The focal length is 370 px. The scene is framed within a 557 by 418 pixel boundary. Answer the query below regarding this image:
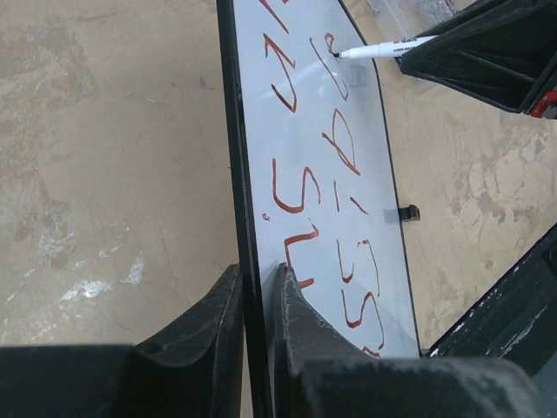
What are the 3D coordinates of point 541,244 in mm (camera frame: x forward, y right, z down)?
(473, 339, 45)

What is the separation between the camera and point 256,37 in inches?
6.40

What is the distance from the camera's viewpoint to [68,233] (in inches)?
12.50

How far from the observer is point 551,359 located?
0.450m

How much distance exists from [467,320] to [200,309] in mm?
420

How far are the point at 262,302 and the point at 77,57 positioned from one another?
322mm

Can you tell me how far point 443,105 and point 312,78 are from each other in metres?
0.303

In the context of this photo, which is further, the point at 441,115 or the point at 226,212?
the point at 441,115

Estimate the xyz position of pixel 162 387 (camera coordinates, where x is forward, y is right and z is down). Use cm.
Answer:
(4.1, -1.3, 2.0)

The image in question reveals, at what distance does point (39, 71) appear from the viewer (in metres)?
0.326

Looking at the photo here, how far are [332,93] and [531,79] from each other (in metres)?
0.116

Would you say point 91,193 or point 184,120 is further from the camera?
point 184,120

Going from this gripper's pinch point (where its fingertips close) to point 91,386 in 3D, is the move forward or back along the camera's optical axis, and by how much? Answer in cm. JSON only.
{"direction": "back", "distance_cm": 11.7}

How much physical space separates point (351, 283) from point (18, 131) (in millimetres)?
300

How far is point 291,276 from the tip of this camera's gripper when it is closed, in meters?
0.025

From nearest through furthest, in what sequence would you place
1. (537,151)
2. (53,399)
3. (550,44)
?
1. (53,399)
2. (550,44)
3. (537,151)

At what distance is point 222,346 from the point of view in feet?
0.238

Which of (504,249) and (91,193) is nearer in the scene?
(91,193)

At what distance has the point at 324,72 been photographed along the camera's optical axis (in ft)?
0.782

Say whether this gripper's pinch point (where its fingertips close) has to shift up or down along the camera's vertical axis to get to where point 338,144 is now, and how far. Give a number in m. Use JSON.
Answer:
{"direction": "up", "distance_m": 0.067}

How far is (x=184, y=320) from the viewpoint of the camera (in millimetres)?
89

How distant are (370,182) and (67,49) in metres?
0.293

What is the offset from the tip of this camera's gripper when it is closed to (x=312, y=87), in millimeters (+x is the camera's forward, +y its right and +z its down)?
(66, 26, -95)

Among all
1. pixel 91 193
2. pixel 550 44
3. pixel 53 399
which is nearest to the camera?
pixel 53 399

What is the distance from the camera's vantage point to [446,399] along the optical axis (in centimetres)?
3.1

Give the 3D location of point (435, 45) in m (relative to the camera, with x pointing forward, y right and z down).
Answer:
(0.229, 0.097, -0.101)

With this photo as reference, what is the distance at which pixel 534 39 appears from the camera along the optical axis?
20.5 cm
